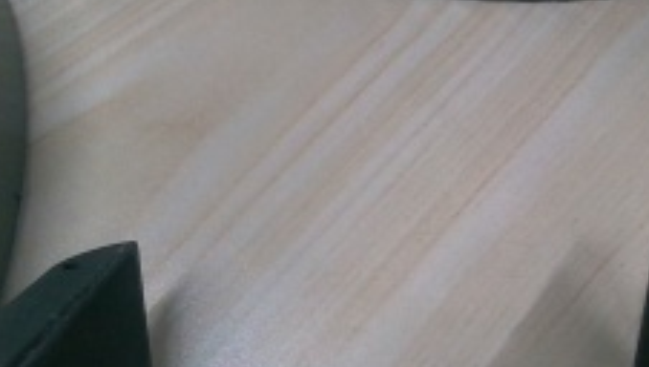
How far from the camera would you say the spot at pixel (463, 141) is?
125 millimetres
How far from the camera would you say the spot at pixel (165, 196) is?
118 millimetres
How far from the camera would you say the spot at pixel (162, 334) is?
104 millimetres
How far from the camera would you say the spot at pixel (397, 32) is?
139 millimetres
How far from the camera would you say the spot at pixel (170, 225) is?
115 millimetres
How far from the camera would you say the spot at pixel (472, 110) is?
128 millimetres
